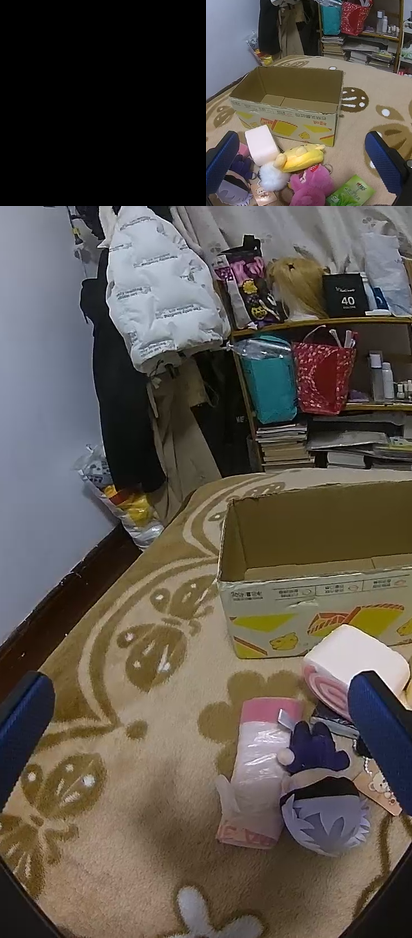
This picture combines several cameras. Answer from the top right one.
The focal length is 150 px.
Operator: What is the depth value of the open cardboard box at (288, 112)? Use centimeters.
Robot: around 27.9 centimeters
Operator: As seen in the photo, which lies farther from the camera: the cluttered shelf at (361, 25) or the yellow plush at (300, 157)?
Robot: the cluttered shelf
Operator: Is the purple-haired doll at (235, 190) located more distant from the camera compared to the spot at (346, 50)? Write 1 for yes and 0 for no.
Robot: 0
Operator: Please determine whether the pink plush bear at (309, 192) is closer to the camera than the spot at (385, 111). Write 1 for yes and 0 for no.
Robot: 1
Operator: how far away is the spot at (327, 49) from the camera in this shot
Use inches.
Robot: around 49.8 inches
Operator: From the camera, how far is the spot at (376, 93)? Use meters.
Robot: around 0.455 meters
